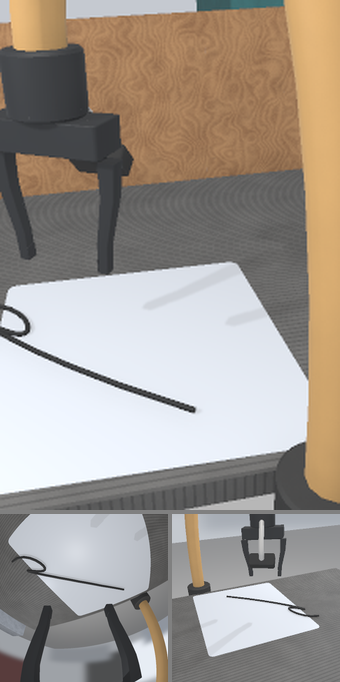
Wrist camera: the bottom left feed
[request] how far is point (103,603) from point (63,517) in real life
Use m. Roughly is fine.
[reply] About 0.28 metres, straight-line.
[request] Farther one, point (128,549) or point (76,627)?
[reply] Point (76,627), it's more distant.
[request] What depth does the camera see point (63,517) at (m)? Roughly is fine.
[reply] It's roughly 0.10 metres from the lens.
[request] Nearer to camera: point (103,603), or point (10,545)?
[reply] Point (10,545) is closer.
